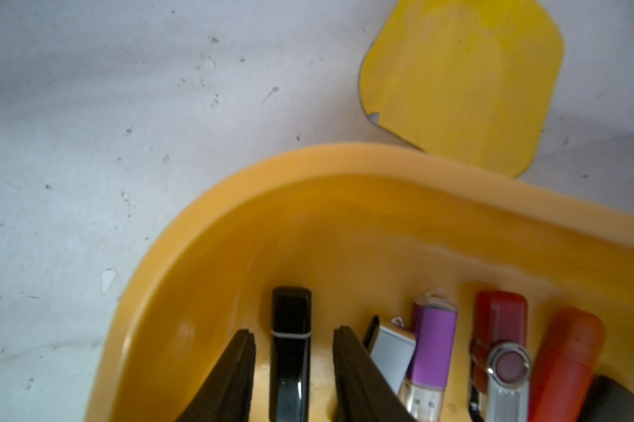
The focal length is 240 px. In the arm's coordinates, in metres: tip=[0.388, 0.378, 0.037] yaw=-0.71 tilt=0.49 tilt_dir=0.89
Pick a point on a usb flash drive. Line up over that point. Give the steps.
Usb flash drive: at (291, 314)
Going straight down, the gripper lands at: (293, 338)
Offset right in the picture ≈ -0.001 m
Offset up in the picture ≈ 0.009 m
Picture right, in the arm's axes = (cos(yaw), sin(yaw)) = (cos(-0.71), sin(-0.71)) = (0.758, -0.652)
Picture up, in the arm's axes = (-sin(yaw), cos(yaw)) = (0.652, 0.758)
Move = offset right · picture right + offset up · picture up = -0.001 · (0.758, -0.652) + 0.009 · (0.652, 0.758) = (0.005, 0.007) m
New position = tip + move = (0.388, 0.378) + (0.005, 0.007) = (0.393, 0.385) m
Length of the move = √(0.005² + 0.007²) = 0.009 m
Lined up before moving (within 0.02 m)? 0.009 < 0.02, so yes
